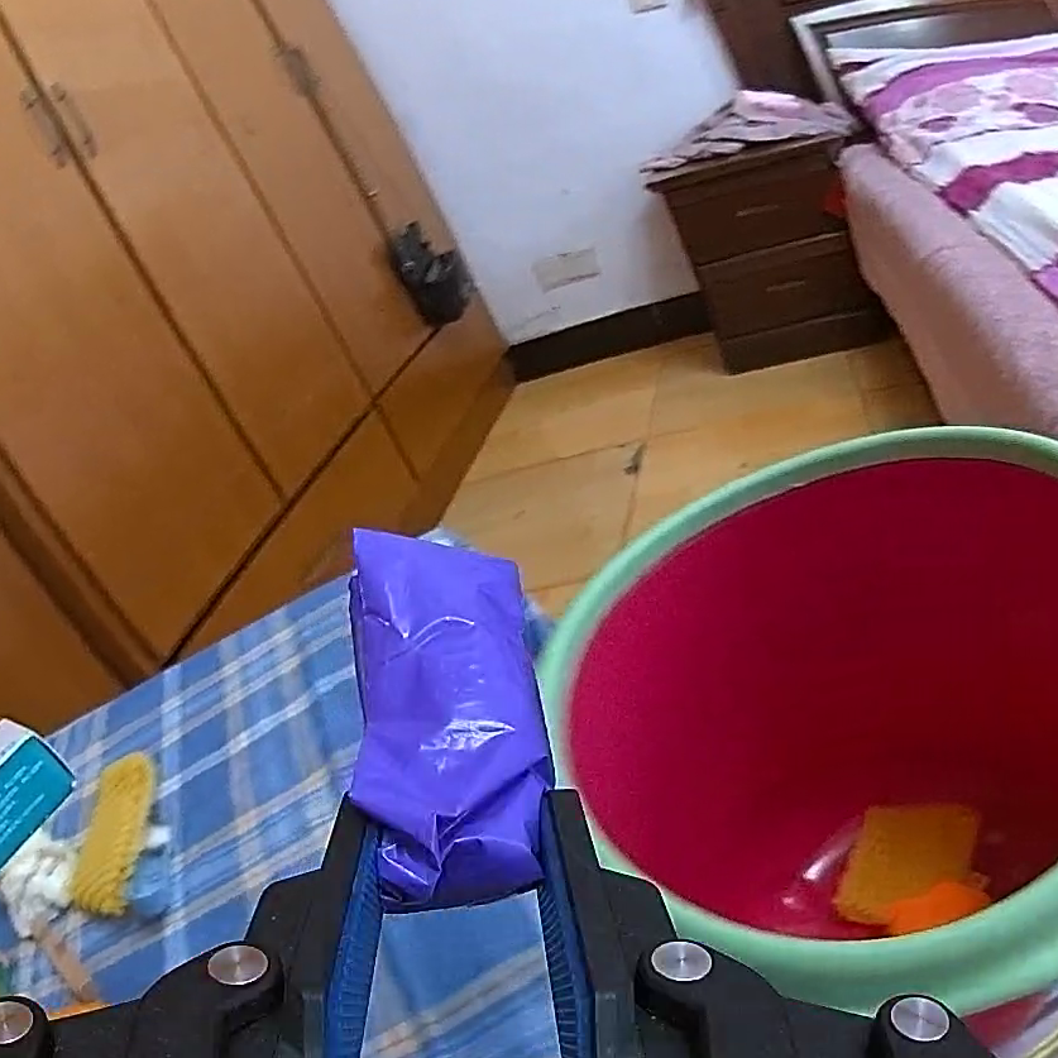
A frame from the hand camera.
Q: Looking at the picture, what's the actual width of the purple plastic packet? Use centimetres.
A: 2.9 cm.
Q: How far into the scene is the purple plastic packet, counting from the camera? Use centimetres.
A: 11.5 cm.
